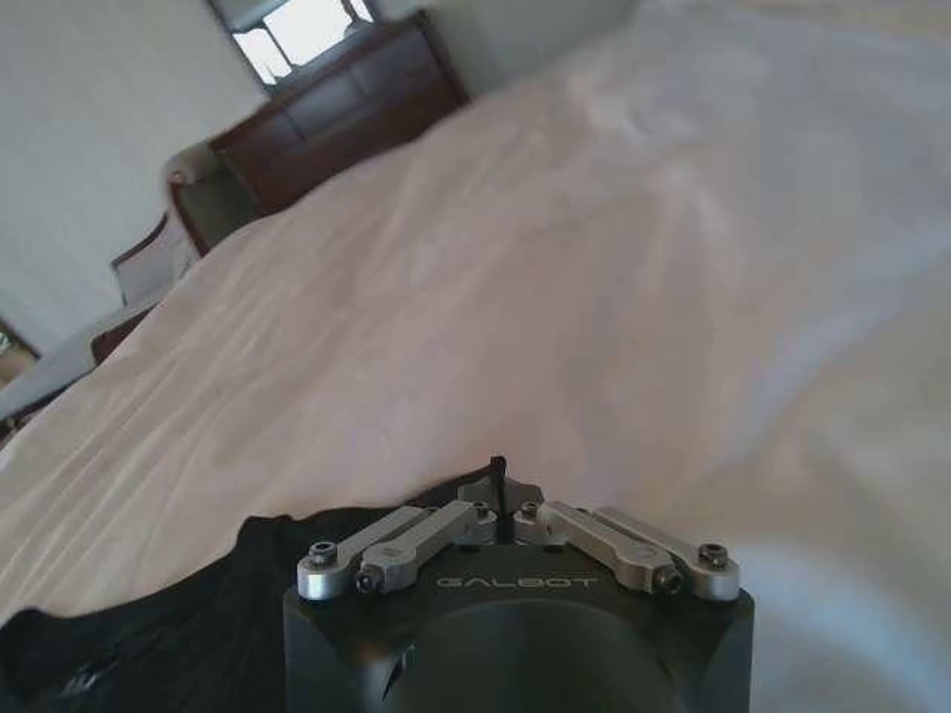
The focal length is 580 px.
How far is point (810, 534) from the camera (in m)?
0.182
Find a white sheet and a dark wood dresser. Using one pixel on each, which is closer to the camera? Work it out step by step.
White sheet: at (651, 278), depth: about 33.8 cm
Dark wood dresser: at (384, 85), depth: about 257.3 cm
Depths: 33.8 < 257.3
Closer: white sheet
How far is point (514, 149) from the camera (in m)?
0.708
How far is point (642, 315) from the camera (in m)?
0.316
